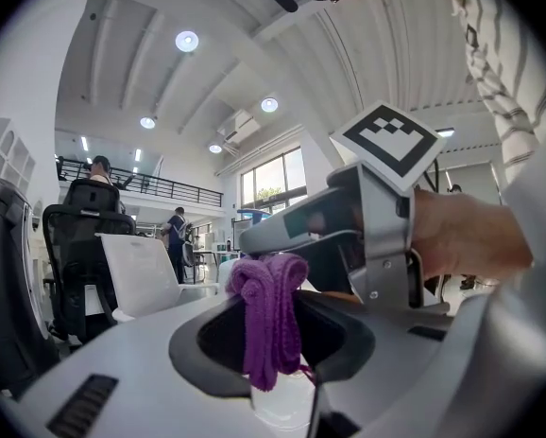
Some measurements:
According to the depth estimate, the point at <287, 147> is 521 cm from the camera.
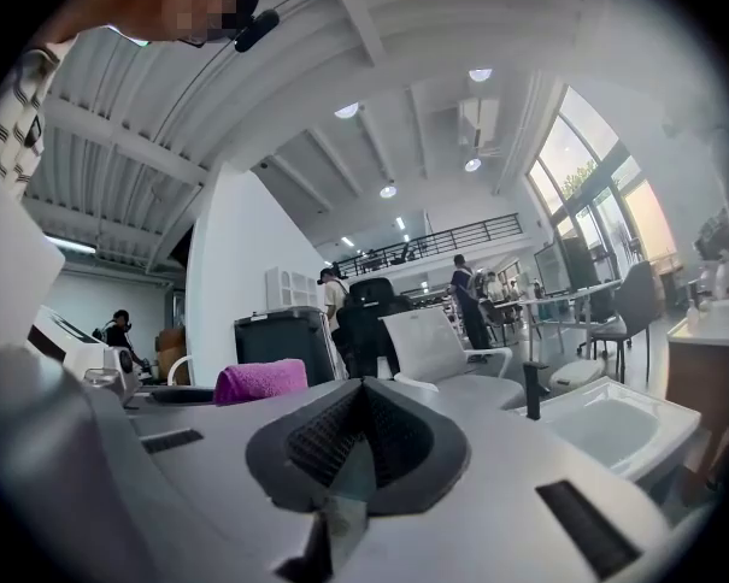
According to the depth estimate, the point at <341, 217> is 645 cm from the camera.
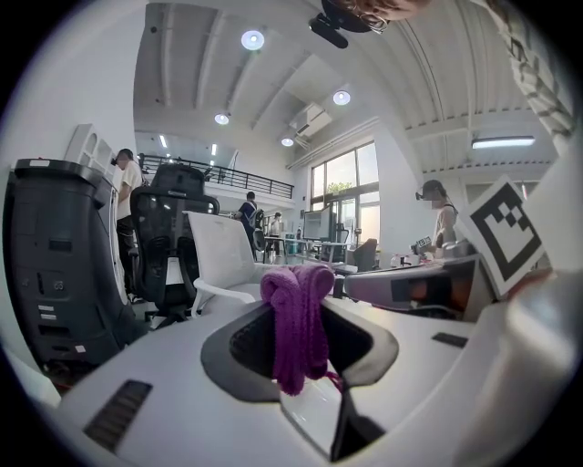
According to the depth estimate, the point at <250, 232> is 268 cm from the camera.
